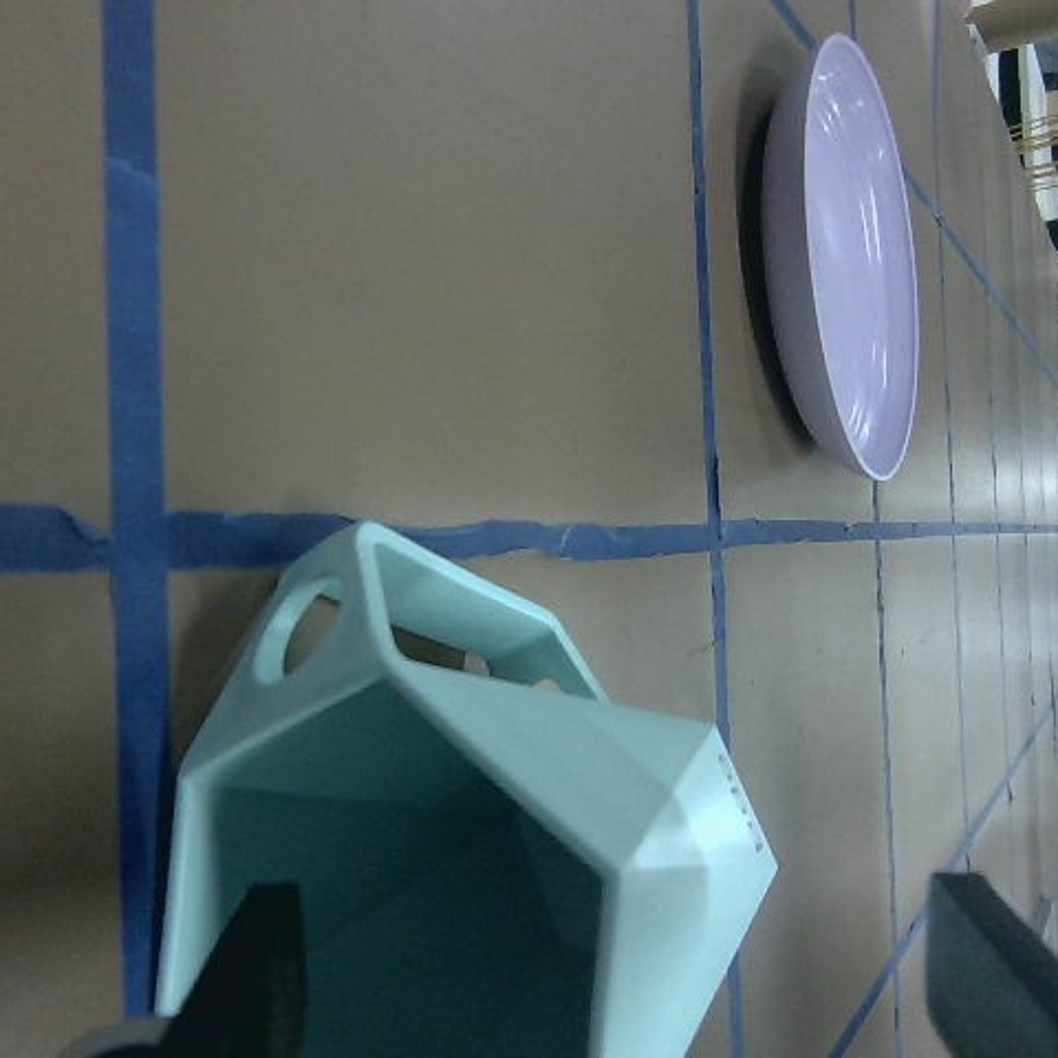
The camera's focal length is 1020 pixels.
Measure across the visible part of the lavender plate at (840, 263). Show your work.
True size ≈ 17.6 cm
Edges: (822, 43), (855, 467)
Size in pixels = sqrt((855 - 822)^2 + (467 - 43)^2) = 425 px
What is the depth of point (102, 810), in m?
0.154
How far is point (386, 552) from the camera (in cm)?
18.6
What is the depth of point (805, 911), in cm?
43.7
